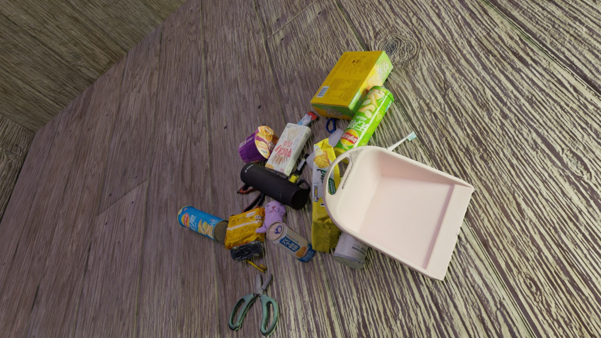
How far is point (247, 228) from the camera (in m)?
1.196
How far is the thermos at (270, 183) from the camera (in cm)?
121.6
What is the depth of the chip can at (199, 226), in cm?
132.7
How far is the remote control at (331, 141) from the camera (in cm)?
119.8
